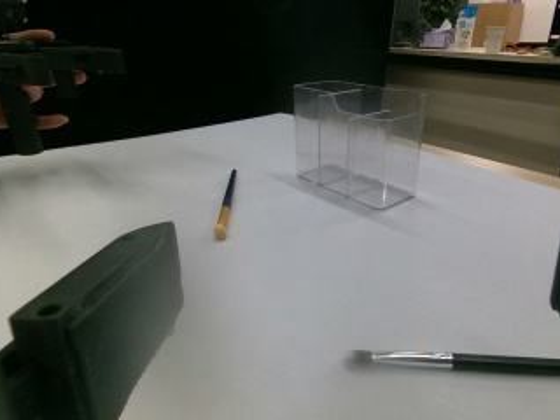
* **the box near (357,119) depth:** 335 millimetres.
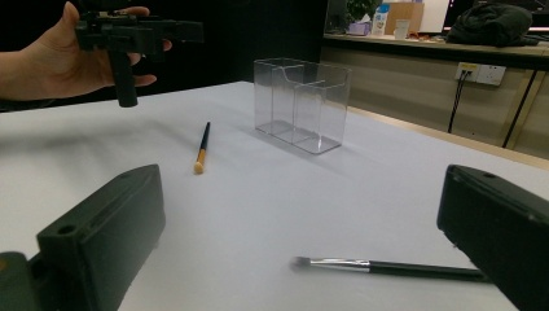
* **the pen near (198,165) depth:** 307 millimetres.
